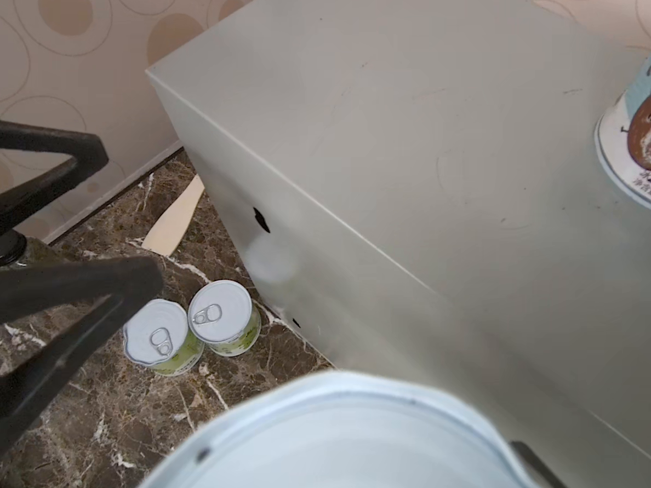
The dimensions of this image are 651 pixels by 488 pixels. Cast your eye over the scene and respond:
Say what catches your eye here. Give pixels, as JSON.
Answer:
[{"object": "eighth can", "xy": [346, 487]}]

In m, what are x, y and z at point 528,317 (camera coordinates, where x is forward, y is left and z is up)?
(0.145, -0.085, -0.029)

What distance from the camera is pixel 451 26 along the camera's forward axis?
231 mm

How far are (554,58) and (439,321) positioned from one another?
172 mm

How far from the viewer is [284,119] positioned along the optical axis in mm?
199

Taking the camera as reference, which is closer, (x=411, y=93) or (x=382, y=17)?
(x=411, y=93)

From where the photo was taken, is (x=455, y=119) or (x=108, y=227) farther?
(x=108, y=227)

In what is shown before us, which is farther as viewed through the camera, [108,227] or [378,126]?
[108,227]

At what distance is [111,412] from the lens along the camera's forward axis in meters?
0.472

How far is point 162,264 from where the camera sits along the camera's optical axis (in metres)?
0.560

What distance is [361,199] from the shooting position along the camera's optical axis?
0.573 ft

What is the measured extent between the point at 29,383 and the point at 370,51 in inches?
8.54

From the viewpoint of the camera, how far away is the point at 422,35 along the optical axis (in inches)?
8.93

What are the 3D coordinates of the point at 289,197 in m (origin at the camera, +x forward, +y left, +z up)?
(0.191, 0.017, 0.022)

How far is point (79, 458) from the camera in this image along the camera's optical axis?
17.77 inches

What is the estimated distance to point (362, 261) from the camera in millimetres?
181

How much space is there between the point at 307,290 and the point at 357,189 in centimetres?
13.5

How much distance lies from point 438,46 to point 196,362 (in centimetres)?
43.8
